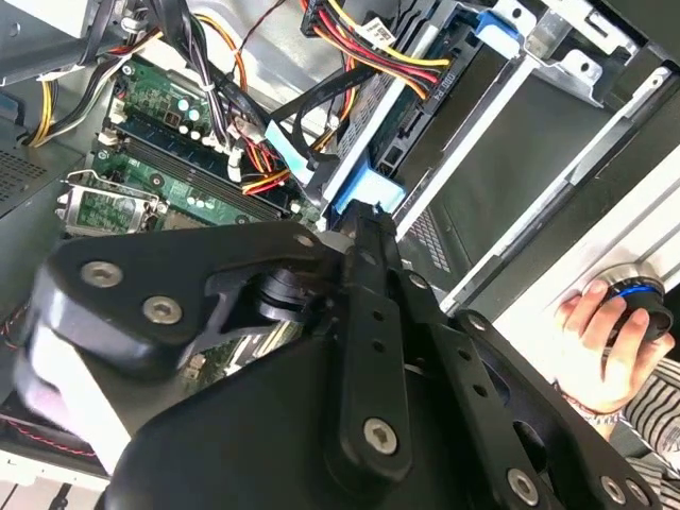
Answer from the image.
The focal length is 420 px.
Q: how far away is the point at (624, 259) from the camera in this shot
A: 40.8 cm
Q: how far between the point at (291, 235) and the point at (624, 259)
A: 41.6 cm
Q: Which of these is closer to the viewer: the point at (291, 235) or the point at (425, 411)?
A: the point at (425, 411)
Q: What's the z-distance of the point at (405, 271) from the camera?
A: 12.8 cm
